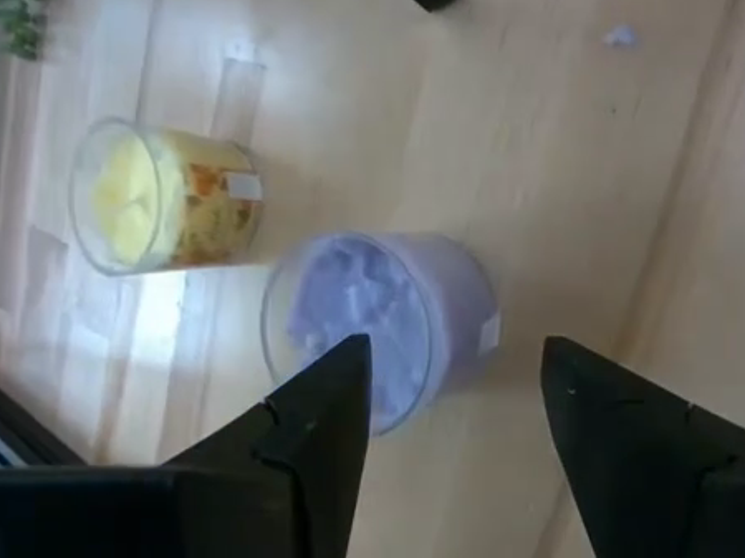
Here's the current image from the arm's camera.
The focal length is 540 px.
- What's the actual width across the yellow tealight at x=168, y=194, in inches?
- Approx. 1.8 in.
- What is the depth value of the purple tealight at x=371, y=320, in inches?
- Approx. 5.2 in.
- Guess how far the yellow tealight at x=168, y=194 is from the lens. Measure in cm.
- Approx. 16.5 cm.
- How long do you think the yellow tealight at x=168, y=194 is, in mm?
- Approx. 71 mm.
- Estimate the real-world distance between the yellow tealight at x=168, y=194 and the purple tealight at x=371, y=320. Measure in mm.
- Approx. 81 mm.
